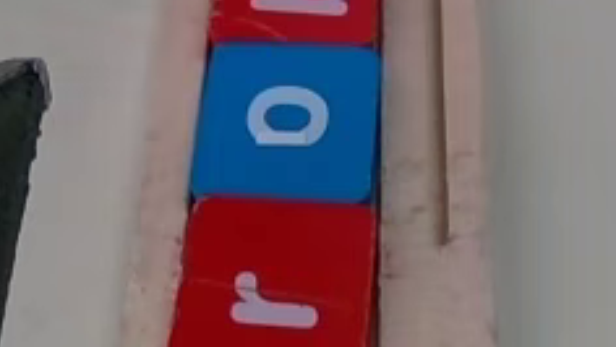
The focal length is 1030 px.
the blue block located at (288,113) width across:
3.0cm
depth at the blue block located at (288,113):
17.2cm
